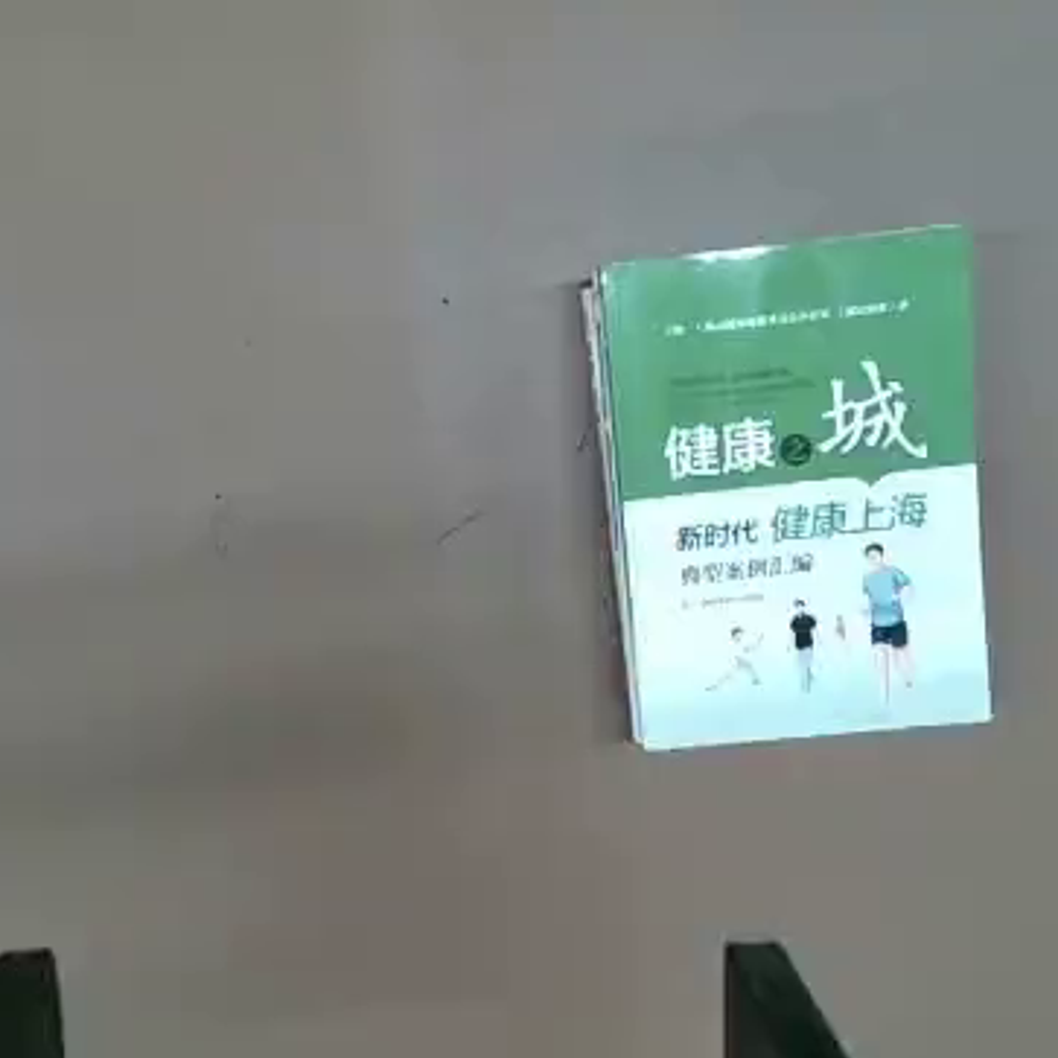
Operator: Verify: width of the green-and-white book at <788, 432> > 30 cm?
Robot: no
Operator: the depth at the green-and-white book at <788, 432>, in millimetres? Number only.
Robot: 539
